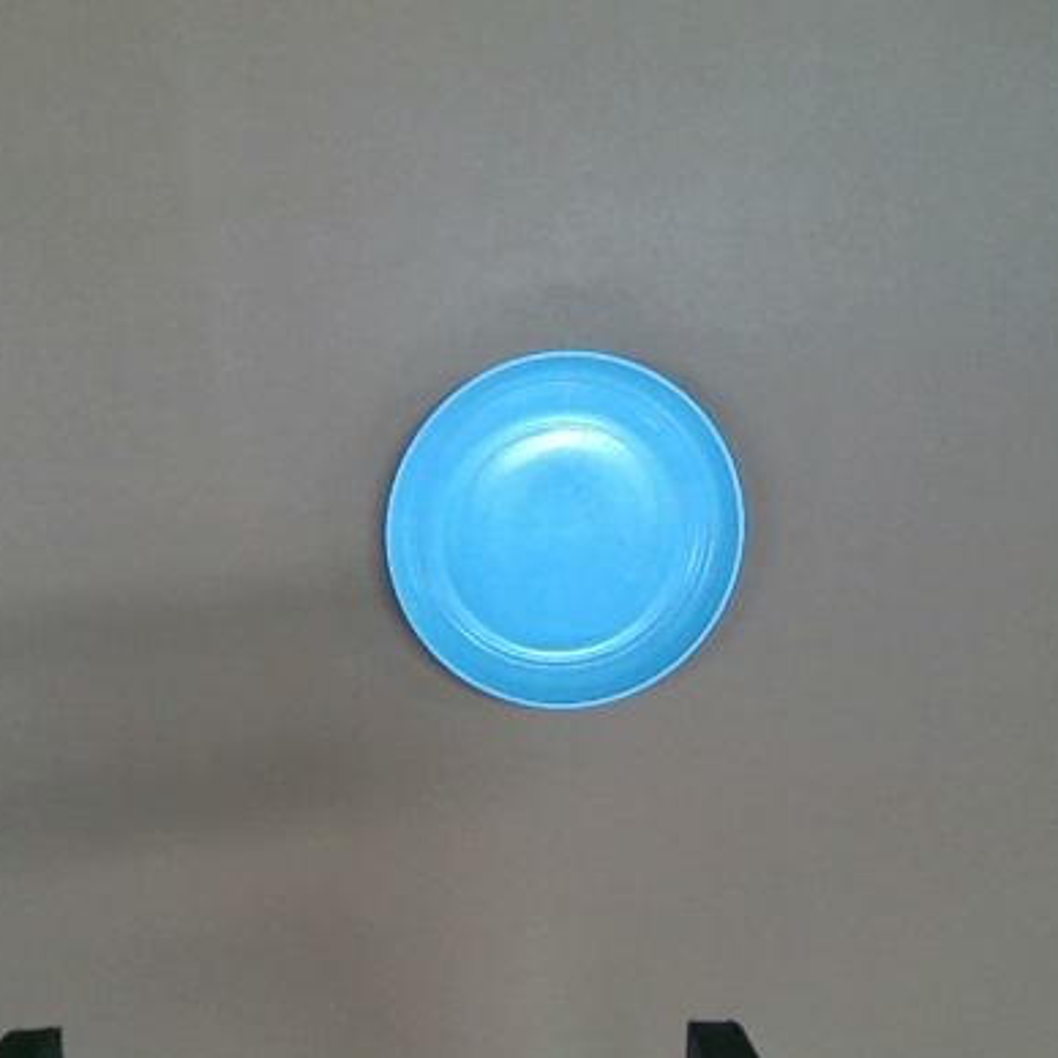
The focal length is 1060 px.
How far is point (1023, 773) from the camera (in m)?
0.639
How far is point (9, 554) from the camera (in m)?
0.607
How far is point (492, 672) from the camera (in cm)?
60.8
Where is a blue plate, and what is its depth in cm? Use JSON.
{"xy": [563, 524], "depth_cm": 59.6}
